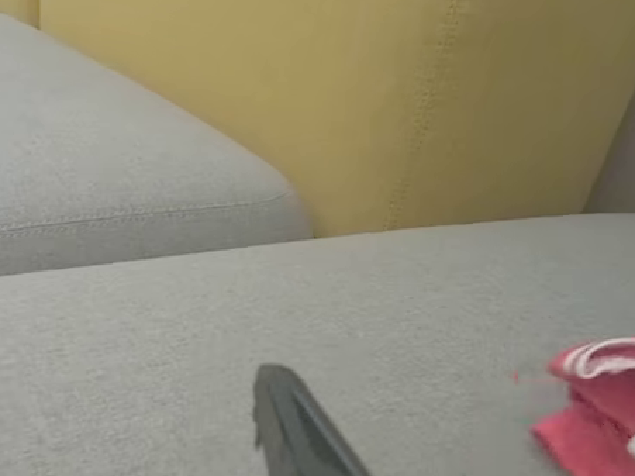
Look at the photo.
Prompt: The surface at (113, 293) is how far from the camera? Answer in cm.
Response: 36.8 cm.

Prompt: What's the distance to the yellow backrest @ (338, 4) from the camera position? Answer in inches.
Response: 29.1 in.

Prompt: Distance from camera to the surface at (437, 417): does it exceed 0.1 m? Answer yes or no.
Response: Yes.

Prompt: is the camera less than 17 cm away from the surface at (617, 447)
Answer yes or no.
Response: No.

